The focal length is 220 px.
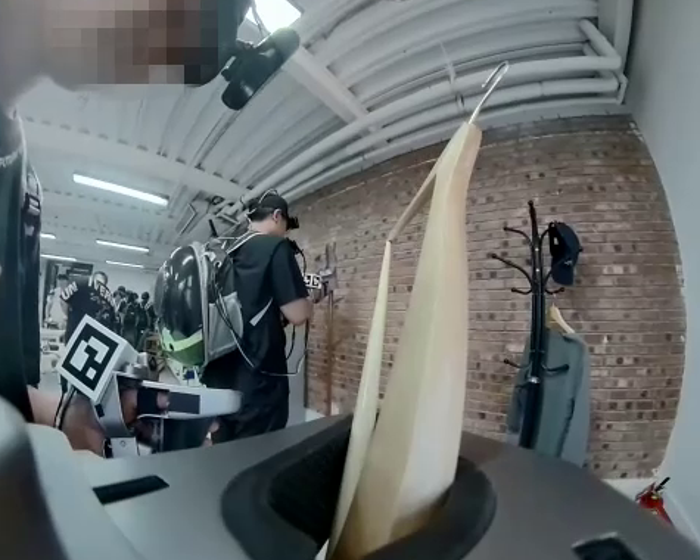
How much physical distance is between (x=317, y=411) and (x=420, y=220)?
1813 mm

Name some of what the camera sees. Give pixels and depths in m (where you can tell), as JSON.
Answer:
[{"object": "coat rack", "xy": [538, 338], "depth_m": 0.718}, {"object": "clothes hanger", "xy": [422, 360]}]

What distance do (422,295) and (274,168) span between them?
2806 mm

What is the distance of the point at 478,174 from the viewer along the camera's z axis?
4.162 feet

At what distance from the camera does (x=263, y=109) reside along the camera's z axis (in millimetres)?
1635

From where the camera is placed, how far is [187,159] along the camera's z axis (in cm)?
215.2

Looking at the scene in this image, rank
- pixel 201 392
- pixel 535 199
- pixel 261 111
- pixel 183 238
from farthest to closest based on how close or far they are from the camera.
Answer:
pixel 183 238
pixel 261 111
pixel 535 199
pixel 201 392

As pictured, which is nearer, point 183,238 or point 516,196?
point 516,196

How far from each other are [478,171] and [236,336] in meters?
1.64

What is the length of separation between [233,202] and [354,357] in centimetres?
263.5

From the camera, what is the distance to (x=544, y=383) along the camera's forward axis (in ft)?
2.19

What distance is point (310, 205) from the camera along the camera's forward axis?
2.31 metres

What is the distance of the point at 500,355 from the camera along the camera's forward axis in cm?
102.6

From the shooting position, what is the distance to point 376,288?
162.8 cm

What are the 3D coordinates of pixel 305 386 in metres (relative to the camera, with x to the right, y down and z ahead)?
(-0.421, 0.975, 1.897)

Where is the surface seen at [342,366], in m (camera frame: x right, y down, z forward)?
(-0.066, 0.693, 1.708)

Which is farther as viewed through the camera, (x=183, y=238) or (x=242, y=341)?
(x=183, y=238)

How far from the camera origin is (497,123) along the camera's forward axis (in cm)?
117.5
